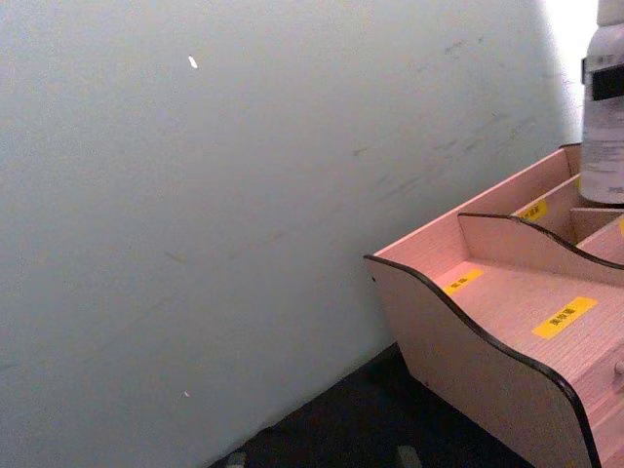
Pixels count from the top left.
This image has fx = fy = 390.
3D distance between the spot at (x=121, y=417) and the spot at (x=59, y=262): 189 mm
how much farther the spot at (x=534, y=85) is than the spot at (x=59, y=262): 189 mm
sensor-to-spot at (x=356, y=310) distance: 518 mm
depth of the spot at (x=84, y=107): 378 mm
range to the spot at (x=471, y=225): 455 mm
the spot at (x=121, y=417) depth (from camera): 432 mm
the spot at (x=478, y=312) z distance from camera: 398 mm
